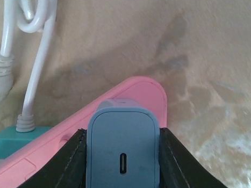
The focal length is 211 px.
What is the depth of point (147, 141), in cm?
8.0
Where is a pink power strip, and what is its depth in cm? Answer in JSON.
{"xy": [135, 94], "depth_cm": 13.0}
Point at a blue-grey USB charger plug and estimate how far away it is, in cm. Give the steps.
Position in the image: (122, 156)
Edges: (87, 148), (158, 148)
Size in the image = 158 - 87 = 71 px
Actual size ≈ 2.7 cm
Depth = focal length · actual size / size in the image = 211 · 2.7 / 71 = 8.0 cm
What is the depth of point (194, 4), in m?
0.14
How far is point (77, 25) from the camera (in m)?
0.17
